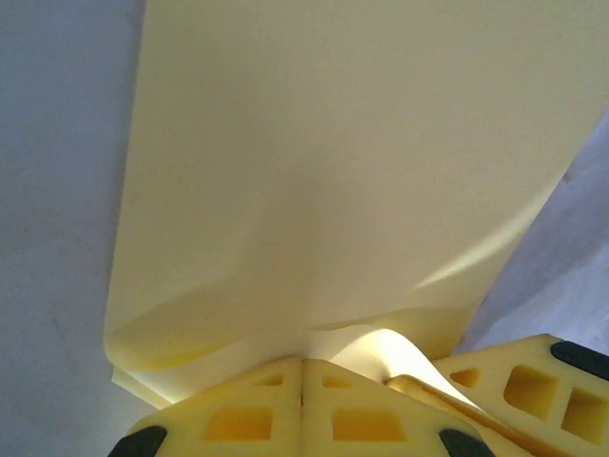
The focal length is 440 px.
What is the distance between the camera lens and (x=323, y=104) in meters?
0.065

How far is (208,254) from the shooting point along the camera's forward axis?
67 mm

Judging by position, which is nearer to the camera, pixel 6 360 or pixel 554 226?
pixel 6 360

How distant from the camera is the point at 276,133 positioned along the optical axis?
63mm

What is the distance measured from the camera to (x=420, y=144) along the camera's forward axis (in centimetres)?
8.0

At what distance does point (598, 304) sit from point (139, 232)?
0.210 metres

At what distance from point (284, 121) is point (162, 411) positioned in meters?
0.048

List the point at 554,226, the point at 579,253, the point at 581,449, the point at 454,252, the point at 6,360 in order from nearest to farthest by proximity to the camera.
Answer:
the point at 6,360 → the point at 581,449 → the point at 454,252 → the point at 554,226 → the point at 579,253

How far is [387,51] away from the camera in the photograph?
0.217 ft

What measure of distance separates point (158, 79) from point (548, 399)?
0.100m

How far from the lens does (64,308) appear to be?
5.9cm

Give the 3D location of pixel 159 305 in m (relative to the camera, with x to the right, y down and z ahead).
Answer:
(-0.022, 0.012, 0.067)

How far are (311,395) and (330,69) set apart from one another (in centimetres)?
5.2

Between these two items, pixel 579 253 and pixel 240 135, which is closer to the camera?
pixel 240 135

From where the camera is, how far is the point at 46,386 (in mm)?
63

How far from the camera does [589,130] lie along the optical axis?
0.364ft

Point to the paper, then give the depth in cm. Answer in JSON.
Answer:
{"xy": [340, 151], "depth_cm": 7.0}

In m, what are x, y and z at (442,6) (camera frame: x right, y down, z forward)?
(0.021, -0.034, 0.068)
